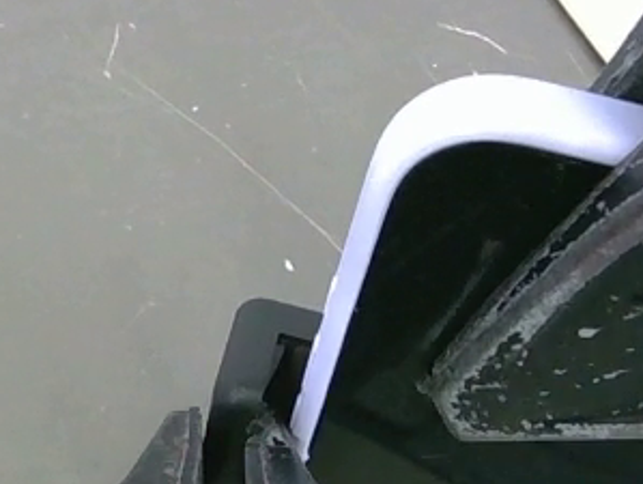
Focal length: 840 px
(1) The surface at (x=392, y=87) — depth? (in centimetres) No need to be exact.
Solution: About 46 cm
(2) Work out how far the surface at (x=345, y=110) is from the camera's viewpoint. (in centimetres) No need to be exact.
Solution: About 45 cm
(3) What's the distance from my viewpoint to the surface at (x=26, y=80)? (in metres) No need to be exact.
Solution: About 0.45 m
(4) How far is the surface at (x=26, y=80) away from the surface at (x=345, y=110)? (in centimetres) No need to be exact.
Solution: About 17 cm
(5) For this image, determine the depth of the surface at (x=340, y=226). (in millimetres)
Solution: About 407 mm
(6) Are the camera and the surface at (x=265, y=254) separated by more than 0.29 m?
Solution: Yes
